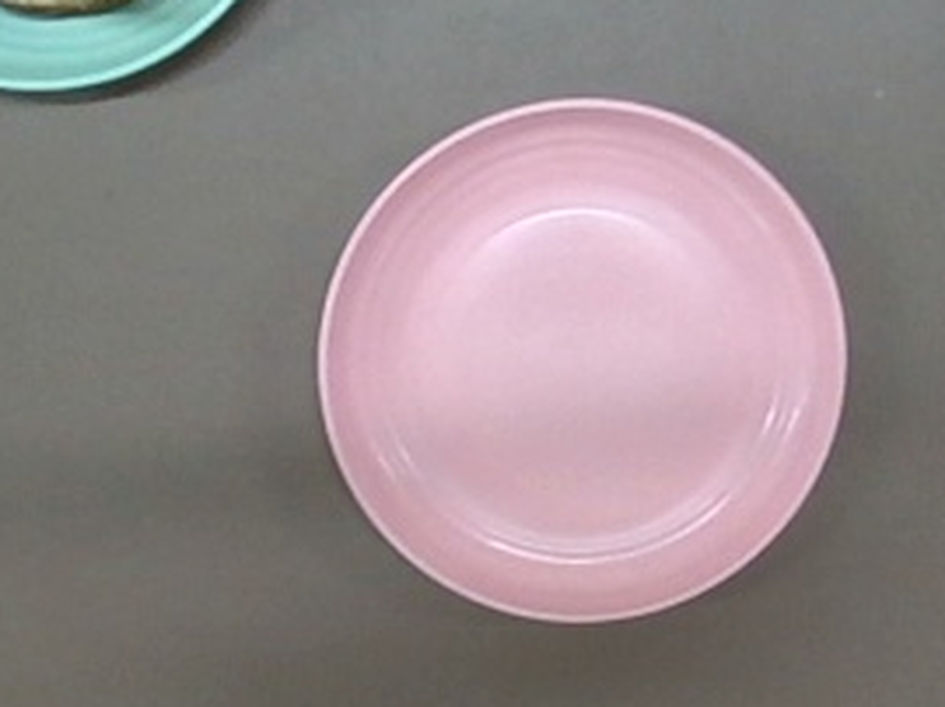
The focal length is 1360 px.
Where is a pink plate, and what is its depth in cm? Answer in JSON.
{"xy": [579, 337], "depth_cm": 52.8}
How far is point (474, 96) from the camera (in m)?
0.511
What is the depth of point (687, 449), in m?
0.538
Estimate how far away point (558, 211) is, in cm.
51.6
